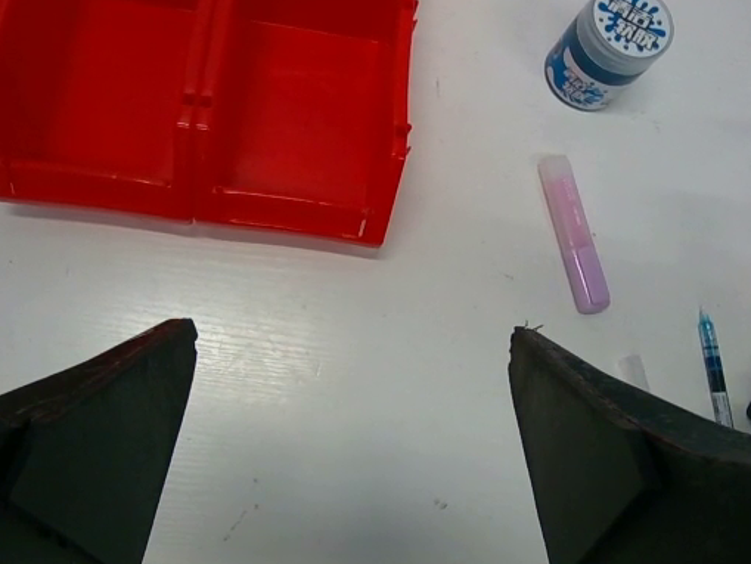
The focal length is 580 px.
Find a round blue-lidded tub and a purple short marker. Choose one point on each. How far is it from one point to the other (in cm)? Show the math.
Round blue-lidded tub: pixel (623, 30), depth: about 39.1 cm
Purple short marker: pixel (583, 266), depth: about 40.7 cm
Difference across the image: about 16.2 cm
Depth difference = 40.7 - 39.1 = 1.6 cm
Total distance = sqrt(difference across the image^2 + depth difference^2) = sqrt(16.2^2 + 1.6^2) = 16.3 cm
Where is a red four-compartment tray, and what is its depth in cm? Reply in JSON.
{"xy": [95, 96], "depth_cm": 39.0}
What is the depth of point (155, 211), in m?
0.356
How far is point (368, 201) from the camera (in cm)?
38.7
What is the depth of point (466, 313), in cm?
40.0
